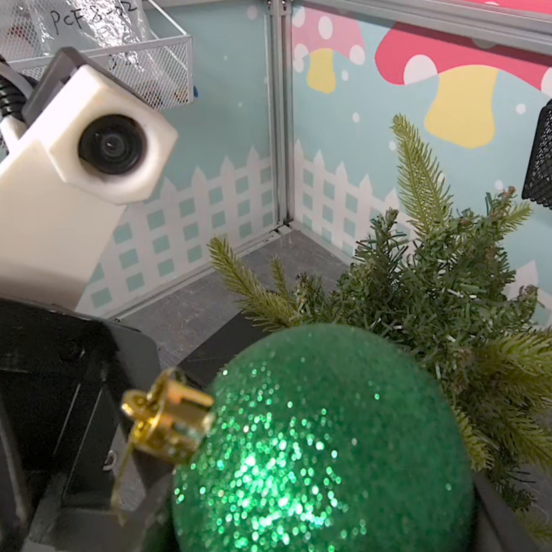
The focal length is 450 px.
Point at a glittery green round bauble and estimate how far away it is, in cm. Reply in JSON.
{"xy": [324, 491], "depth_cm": 7.1}
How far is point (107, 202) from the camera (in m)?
0.165
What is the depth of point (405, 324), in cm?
24.2
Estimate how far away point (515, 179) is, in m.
0.579
